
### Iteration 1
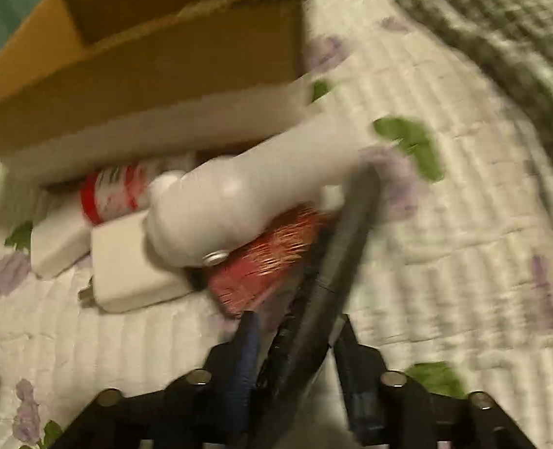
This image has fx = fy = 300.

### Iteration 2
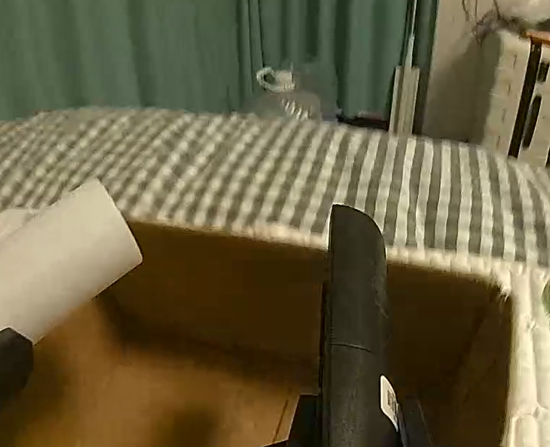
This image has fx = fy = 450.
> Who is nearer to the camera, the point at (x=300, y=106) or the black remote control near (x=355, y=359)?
the black remote control near (x=355, y=359)
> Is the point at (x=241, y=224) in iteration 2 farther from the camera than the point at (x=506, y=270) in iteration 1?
yep
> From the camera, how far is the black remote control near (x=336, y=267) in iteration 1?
11.0 centimeters
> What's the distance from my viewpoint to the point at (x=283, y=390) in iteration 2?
24.8 centimeters
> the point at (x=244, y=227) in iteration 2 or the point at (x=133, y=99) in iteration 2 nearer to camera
the point at (x=244, y=227) in iteration 2
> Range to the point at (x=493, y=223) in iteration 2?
33.2 centimeters
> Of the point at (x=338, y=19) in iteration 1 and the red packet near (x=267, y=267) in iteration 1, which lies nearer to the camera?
the red packet near (x=267, y=267) in iteration 1
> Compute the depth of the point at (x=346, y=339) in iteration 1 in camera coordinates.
9.4 centimeters
